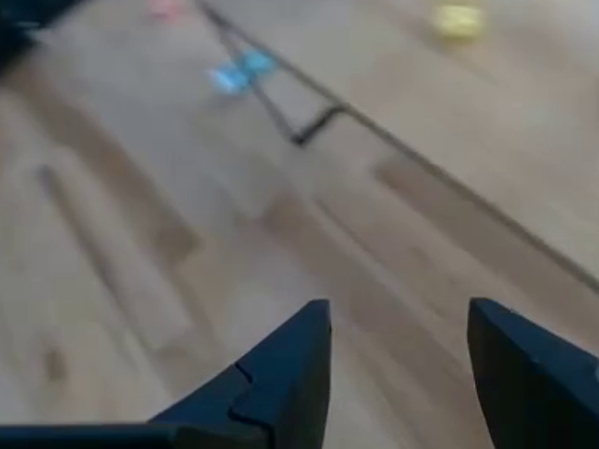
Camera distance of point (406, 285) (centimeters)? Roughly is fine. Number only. 35
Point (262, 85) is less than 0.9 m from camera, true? Yes.
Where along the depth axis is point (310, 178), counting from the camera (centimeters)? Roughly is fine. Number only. 42
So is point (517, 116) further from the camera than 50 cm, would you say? No.
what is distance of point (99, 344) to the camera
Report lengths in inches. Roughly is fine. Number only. 17
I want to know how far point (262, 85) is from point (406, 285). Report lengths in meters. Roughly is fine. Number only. 0.25
